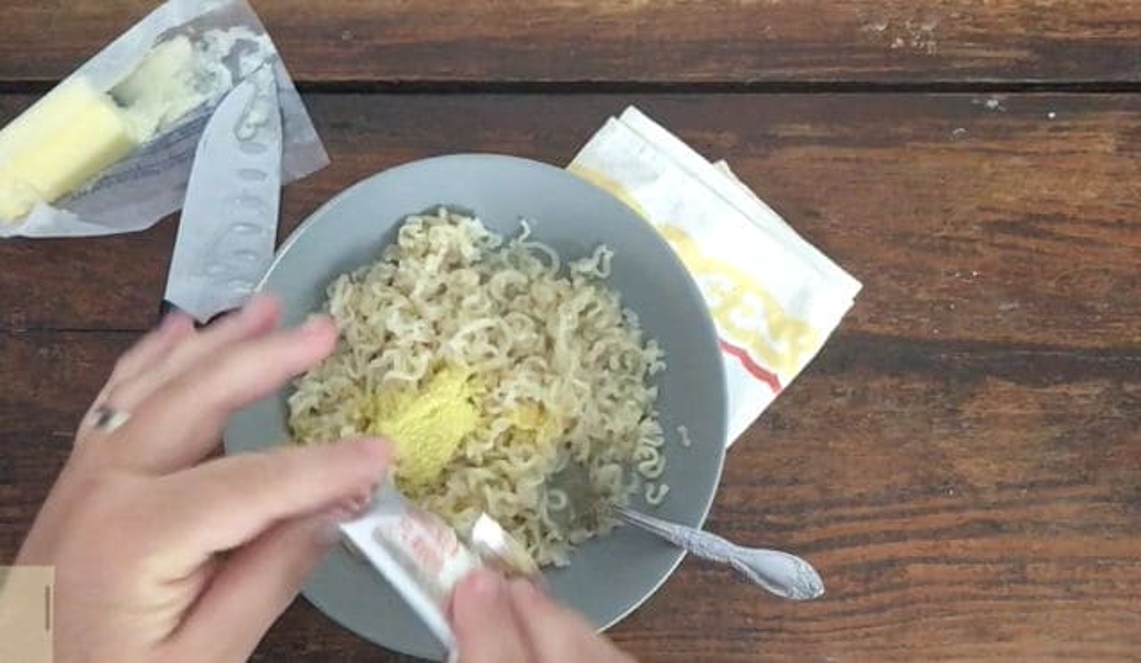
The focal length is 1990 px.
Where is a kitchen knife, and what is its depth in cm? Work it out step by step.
Position in the image: (229, 205)
Edge pixels: (200, 321), (261, 77)
Apparent size = √((261 − 200)² + (321 − 77)²) = 252 px
Physical size ≈ 11.2 cm
Distance = focal length × physical size ÷ apparent size = 1990 × 11.2 ÷ 252 = 88.4 cm
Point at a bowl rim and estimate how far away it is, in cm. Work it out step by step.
Position in the image: (655, 234)
Edge pixels: (366, 177), (712, 508)
Apparent size = √((712 − 366)² + (508 − 177)²) = 479 px
Physical size ≈ 20.2 cm
Distance = focal length × physical size ÷ apparent size = 1990 × 20.2 ÷ 479 = 83.9 cm
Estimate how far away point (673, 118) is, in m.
0.900
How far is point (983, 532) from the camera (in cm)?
85.3
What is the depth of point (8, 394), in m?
0.872
